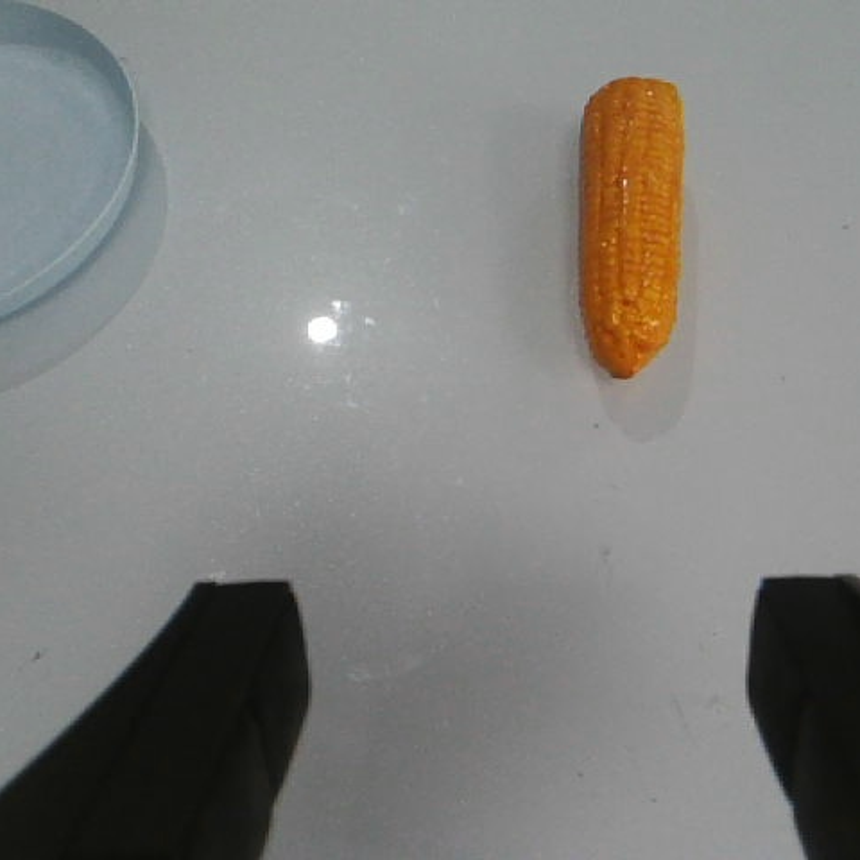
Q1. Which way should the camera turn, right or left, for the corn to still be visible after whatever is at the centre of the current view has left the frame?
A1. Right.

Q2. Splitting the image down the middle, would the left piece hold more or less of the corn than the right piece?
A2. Less.

Q3. Is the plate at pixel x=36, y=99 closer to the image's right edge than to its left edge?
A3. No.

Q4. To shove the plate at pixel x=36, y=99 toward the middle of the image, which side of it do you press on, left or right?
A4. Left.

